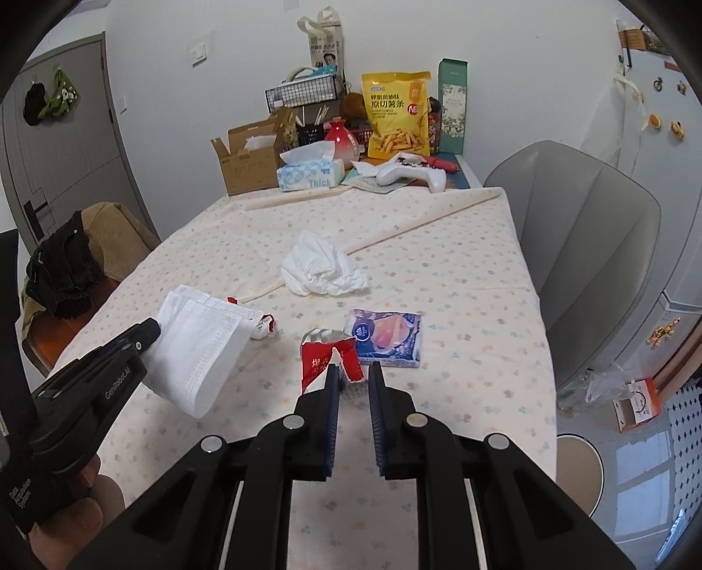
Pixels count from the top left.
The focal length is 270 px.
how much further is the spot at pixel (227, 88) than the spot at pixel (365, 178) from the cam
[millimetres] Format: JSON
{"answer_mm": 216}
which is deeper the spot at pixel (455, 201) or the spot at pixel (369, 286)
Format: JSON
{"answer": "spot at pixel (455, 201)"}
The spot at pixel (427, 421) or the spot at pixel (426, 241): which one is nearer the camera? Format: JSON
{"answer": "spot at pixel (427, 421)"}
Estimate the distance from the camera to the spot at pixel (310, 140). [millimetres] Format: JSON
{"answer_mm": 780}
